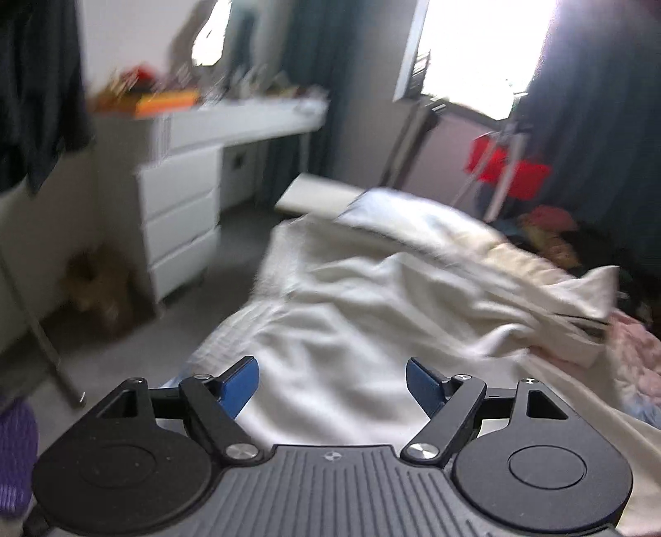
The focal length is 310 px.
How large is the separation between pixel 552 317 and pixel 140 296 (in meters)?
1.39

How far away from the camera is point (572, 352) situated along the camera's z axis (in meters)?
0.39

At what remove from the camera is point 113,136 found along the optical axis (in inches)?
28.32

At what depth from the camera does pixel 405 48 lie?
135.5 cm

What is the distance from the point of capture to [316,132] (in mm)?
1699

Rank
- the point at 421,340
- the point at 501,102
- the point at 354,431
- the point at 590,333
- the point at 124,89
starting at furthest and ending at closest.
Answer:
the point at 501,102
the point at 124,89
the point at 590,333
the point at 421,340
the point at 354,431

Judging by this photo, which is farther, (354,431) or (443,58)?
(443,58)

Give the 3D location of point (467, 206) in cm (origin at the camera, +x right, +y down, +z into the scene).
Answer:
(60.8, -36.6, 128.3)

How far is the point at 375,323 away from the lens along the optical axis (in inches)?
13.08

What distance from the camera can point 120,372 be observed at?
33.33 inches

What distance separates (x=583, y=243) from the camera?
44.23 inches

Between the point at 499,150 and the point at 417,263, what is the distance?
0.97 metres

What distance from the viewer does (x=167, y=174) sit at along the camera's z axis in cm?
83.5

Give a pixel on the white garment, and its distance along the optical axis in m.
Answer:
[372, 306], 0.342 m

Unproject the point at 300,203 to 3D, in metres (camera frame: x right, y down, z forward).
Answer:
(-0.130, -0.323, 1.167)

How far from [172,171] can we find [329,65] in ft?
4.02

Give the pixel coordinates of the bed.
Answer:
[607, 420]

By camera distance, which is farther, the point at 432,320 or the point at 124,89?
the point at 124,89

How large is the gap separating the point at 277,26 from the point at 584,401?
213.5 cm
